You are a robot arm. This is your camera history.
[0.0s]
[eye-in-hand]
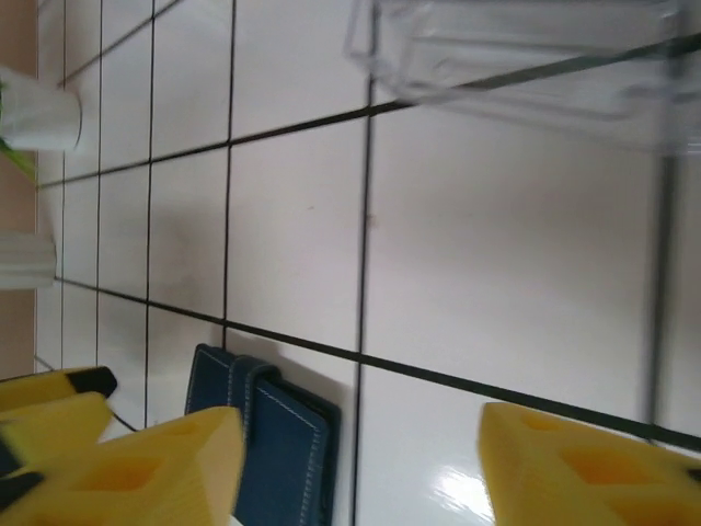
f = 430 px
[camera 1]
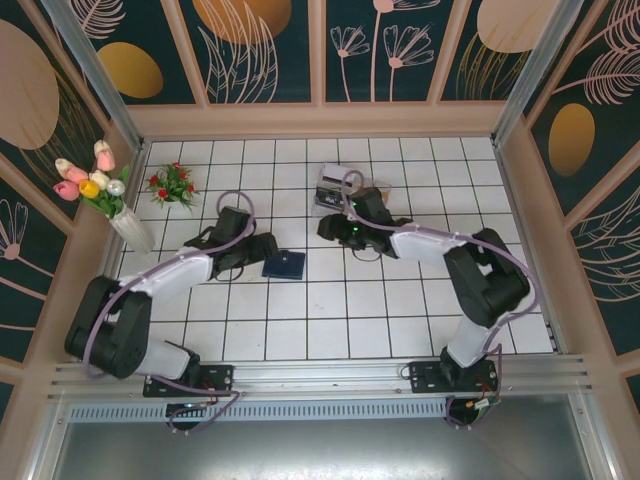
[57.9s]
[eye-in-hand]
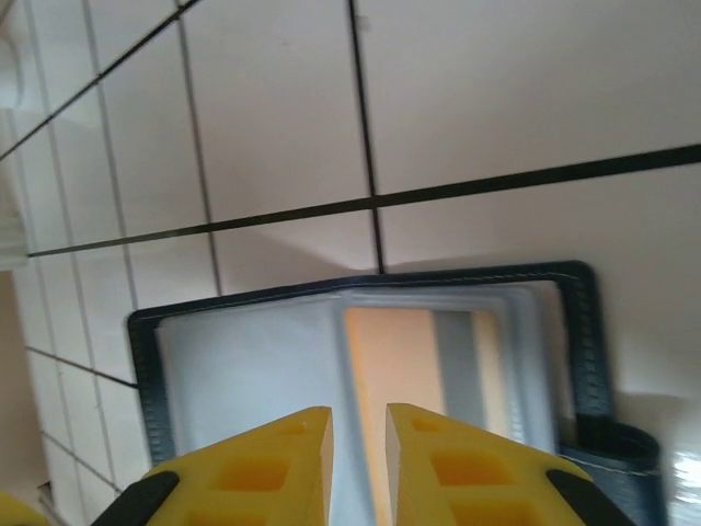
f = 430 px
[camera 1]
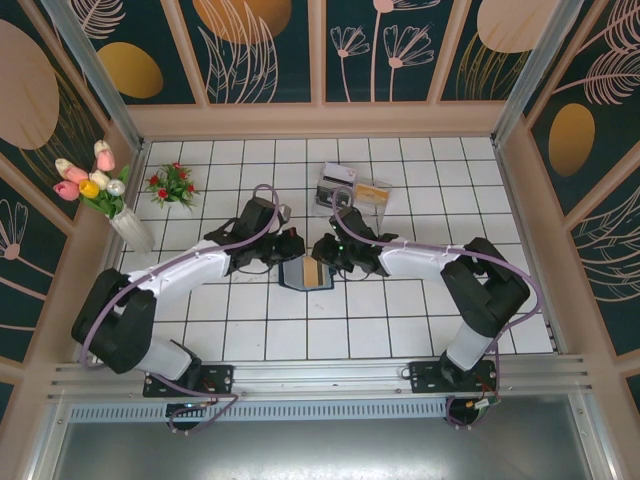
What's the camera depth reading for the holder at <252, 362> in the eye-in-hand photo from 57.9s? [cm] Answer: 18.0
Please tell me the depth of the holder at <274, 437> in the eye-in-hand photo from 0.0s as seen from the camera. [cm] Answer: 19.2
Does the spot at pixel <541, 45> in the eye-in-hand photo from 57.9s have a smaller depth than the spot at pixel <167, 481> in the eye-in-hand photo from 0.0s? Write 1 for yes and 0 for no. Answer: 0
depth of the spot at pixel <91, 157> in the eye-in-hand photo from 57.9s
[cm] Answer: 28.7
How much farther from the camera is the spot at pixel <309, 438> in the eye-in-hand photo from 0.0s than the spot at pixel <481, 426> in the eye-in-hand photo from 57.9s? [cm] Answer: 5.7
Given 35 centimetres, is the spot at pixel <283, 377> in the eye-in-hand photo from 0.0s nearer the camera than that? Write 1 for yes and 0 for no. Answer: 1
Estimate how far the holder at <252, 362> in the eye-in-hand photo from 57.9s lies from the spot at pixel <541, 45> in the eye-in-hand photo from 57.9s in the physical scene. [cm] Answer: 14.8
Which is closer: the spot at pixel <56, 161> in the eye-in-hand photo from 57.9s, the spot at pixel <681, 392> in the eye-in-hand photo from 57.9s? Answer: spot at pixel <681, 392> in the eye-in-hand photo from 57.9s
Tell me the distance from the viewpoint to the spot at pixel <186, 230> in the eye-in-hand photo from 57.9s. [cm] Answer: 22.3
